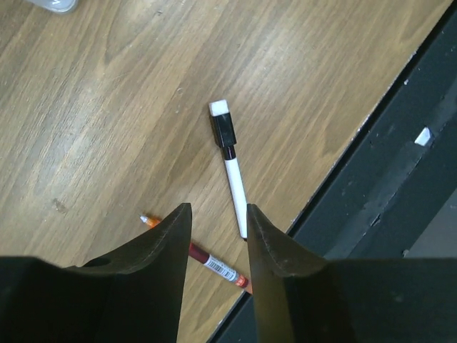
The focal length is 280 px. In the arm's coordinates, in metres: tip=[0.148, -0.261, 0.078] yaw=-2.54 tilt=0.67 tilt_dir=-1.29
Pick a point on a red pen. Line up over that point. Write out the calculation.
Red pen: at (197, 253)
Going straight down, the gripper lands at: (200, 180)
Error right in the image ≈ -0.004 m
Error up in the image ≈ -0.058 m
Image right, in the arm's axes = (cos(yaw), sin(yaw)) = (cos(-2.54), sin(-2.54)) = (-0.824, -0.566)
Image up, in the arm's axes = (-sin(yaw), cos(yaw)) = (0.566, -0.824)
Move = error right * image right + error up * image up = -0.004 * (-0.824, -0.566) + (-0.058) * (0.566, -0.824) = (-0.030, 0.050) m
Goal = tip + move = (0.148, -0.261) + (-0.030, 0.050) = (0.118, -0.211) m
Distance to move = sqrt((-0.030)^2 + 0.050^2) = 0.058 m
Lined up already (within 0.02 m)? 0.058 >= 0.02, so no
